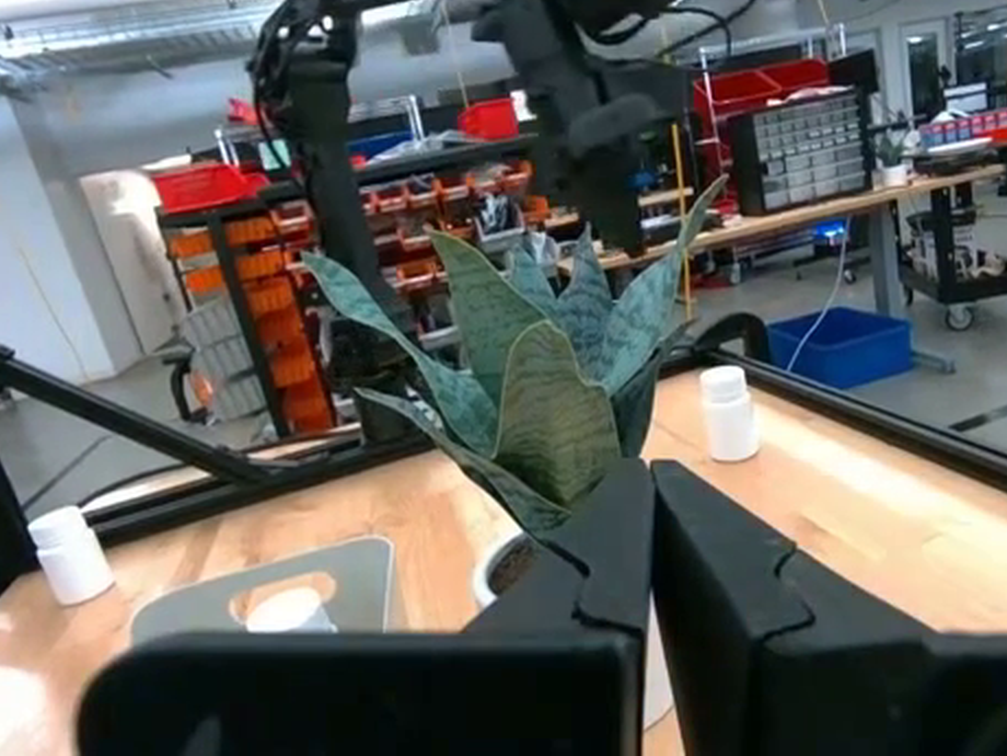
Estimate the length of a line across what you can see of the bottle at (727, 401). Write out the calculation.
True size ≈ 7.8 cm
Edges: (723, 366), (736, 462)
Size in pixels = sqrt((736 - 723)^2 + (462 - 366)^2) = 97 px
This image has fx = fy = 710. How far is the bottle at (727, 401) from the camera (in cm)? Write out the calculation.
Depth = focal length * true size / size in pixels = 710 * 7.8 / 97 = 57.1 cm
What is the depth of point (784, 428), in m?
0.61
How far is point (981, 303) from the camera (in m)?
3.43
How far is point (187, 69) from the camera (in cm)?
455.1
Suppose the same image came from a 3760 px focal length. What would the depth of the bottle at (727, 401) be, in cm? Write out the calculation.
Depth = focal length * true size / size in pixels = 3760 * 7.8 / 97 = 302.4 cm
